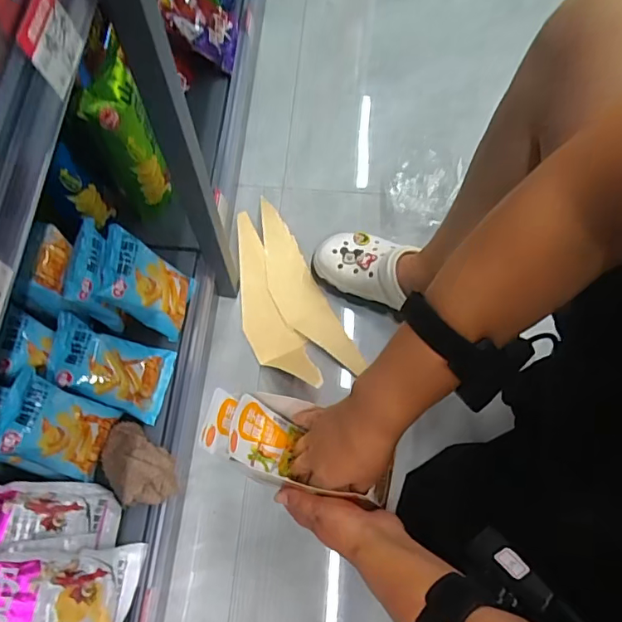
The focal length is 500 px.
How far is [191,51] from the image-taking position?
2.595 ft

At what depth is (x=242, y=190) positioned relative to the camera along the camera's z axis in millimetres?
892

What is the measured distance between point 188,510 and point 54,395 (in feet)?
0.845

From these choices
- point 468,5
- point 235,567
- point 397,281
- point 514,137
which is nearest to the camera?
point 514,137

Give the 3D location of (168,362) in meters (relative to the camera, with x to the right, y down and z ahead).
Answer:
(-0.186, 0.069, 0.639)

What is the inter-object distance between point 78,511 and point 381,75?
87.1 centimetres

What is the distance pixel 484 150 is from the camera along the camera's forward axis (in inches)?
20.68

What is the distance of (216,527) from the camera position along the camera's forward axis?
662 millimetres

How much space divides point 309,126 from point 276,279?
0.339m

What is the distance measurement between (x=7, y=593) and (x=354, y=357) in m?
0.515

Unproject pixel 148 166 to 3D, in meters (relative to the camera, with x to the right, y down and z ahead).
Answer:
(-0.209, -0.182, 0.657)

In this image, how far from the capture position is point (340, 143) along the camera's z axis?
3.292 ft

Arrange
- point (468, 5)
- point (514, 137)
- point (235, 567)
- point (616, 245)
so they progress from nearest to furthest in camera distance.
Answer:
point (616, 245), point (514, 137), point (235, 567), point (468, 5)

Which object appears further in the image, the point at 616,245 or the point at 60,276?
the point at 60,276

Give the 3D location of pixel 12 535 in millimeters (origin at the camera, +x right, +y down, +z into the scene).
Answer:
(-320, 240, 498)

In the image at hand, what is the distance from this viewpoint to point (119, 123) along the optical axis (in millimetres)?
584

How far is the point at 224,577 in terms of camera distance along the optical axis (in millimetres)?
640

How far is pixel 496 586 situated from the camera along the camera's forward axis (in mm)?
354

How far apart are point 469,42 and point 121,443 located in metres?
0.949

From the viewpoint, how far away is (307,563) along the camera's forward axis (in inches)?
25.57

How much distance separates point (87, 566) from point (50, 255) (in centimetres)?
34.6

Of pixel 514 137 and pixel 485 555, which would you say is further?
pixel 514 137
